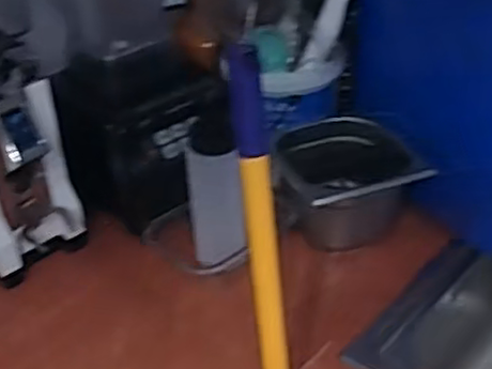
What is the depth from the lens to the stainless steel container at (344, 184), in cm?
89.0
